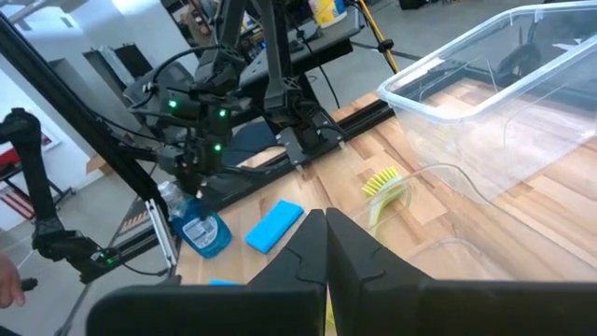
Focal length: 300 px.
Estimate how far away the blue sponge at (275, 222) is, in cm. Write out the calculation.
Real size ~ 10.3 cm
Edges: (254, 246), (293, 204)
Apparent size = sqrt((293 - 254)**2 + (246 - 204)**2) = 57 px
Depth = focal length * real size / apparent size = 300 * 10.3 / 57 = 54.2 cm
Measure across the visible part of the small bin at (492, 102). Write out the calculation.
Real size ~ 22.4 cm
Edges: (476, 28), (554, 160)
Apparent size = sqrt((554 - 476)**2 + (160 - 28)**2) = 153 px
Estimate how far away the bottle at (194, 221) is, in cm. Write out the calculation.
Real size ~ 16.1 cm
Edges: (159, 189), (223, 248)
Apparent size = sqrt((223 - 159)**2 + (248 - 189)**2) = 87 px
Depth = focal length * real size / apparent size = 300 * 16.1 / 87 = 55.5 cm
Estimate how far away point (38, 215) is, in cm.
62.3
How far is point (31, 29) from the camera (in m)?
4.47
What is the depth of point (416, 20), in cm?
397.9
